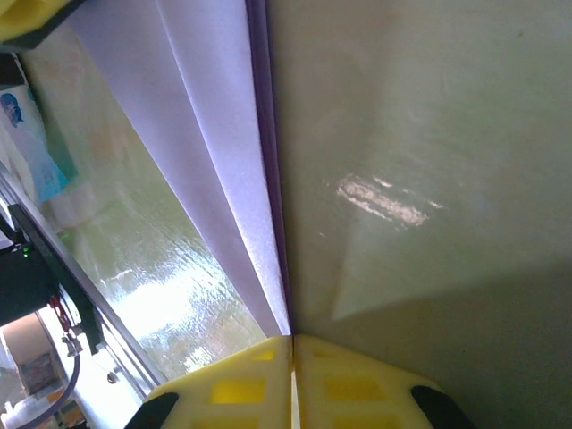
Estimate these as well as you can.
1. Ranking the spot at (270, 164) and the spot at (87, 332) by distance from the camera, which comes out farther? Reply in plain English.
When the spot at (270, 164) and the spot at (87, 332) are compared by camera distance, the farther is the spot at (87, 332).
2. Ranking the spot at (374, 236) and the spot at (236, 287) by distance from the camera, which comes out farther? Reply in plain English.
When the spot at (374, 236) and the spot at (236, 287) are compared by camera distance, the farther is the spot at (236, 287).
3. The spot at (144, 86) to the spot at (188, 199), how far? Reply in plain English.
Straight-line distance, the spot at (144, 86) to the spot at (188, 199): 37 mm.
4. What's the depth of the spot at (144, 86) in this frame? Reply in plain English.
The scene depth at the spot at (144, 86) is 107 mm.
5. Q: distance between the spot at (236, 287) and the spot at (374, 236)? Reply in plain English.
The segment joining the spot at (236, 287) and the spot at (374, 236) has a length of 57 mm.
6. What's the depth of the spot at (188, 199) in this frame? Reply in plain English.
The spot at (188, 199) lies at roughly 111 mm from the camera.
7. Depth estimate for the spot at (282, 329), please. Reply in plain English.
In camera coordinates, the spot at (282, 329) has a depth of 96 mm.
